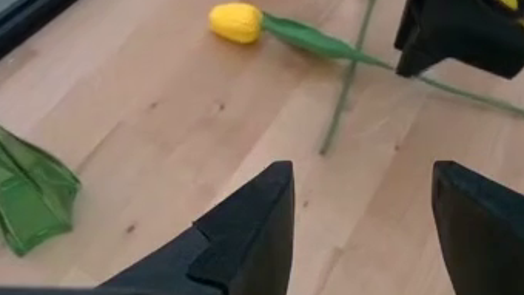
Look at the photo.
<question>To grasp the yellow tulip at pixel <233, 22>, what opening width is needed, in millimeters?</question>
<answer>Somewhere near 44 mm.</answer>
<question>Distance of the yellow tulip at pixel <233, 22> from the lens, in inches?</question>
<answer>It's about 16 in away.</answer>
